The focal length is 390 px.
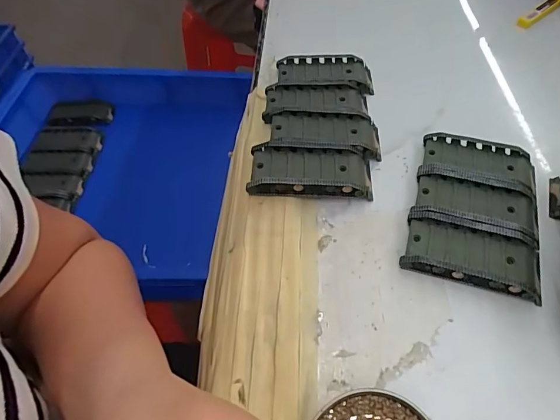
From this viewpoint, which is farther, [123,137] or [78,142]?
[123,137]

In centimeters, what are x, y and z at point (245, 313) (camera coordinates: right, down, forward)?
(-2.0, 6.5, 26.2)

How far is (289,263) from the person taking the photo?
0.917ft

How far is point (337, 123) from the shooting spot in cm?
34.5

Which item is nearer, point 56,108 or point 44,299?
point 44,299

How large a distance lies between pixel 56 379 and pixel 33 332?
46mm

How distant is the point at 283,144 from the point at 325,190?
0.177 ft

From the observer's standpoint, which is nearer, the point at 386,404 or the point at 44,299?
the point at 386,404

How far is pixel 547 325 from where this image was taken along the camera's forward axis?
0.245 m

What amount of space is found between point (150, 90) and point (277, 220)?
0.527 m

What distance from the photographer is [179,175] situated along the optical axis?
85.7 centimetres

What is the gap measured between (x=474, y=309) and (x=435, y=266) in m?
0.039

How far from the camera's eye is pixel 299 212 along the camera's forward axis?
0.305 meters

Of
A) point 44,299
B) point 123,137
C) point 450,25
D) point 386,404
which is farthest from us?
point 123,137

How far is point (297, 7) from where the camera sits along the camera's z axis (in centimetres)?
66.3

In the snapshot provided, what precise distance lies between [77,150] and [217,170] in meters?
0.251

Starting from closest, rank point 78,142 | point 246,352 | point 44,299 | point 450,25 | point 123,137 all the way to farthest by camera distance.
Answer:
1. point 246,352
2. point 44,299
3. point 450,25
4. point 78,142
5. point 123,137

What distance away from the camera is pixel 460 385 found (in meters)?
0.231

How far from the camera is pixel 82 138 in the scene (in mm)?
700

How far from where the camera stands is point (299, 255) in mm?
285

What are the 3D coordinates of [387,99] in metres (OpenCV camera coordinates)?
(0.247, -0.255, 0.862)

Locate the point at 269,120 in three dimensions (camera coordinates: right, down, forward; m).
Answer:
(-0.008, -0.082, 0.359)

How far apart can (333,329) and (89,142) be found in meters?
0.591
